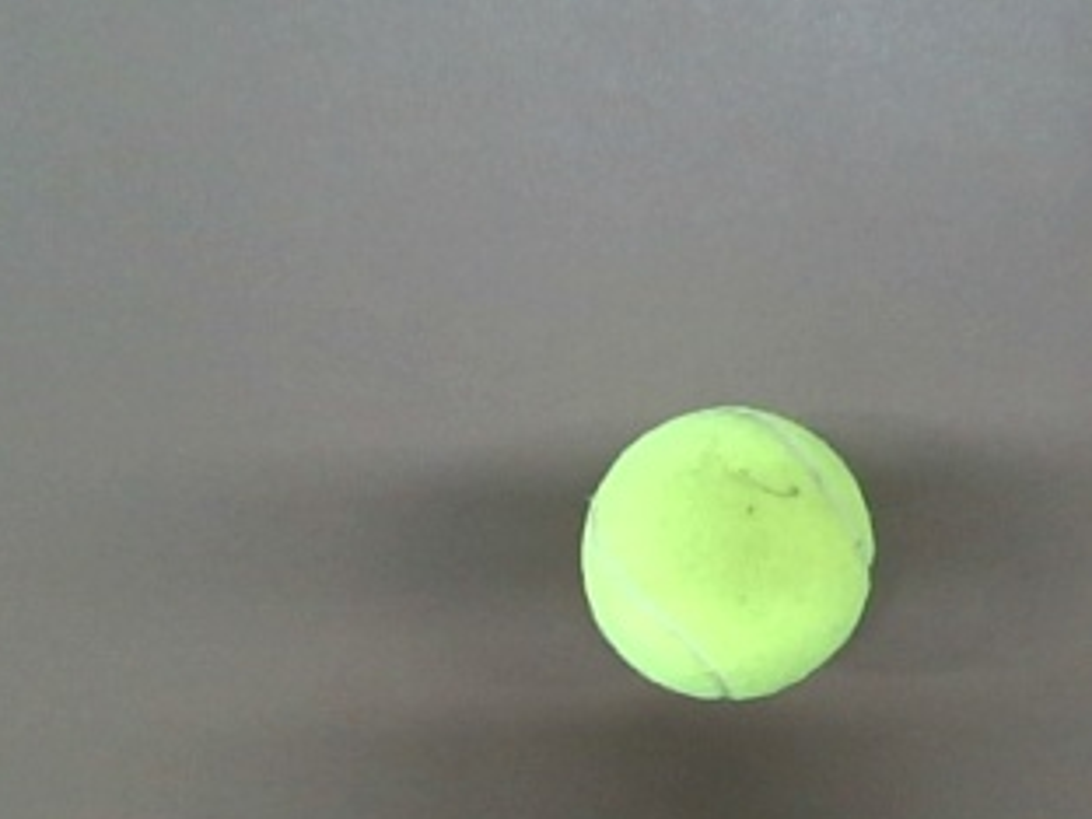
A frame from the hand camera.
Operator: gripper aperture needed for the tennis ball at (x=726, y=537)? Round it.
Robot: 7 cm
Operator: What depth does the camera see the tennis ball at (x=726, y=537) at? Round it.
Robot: 29 cm
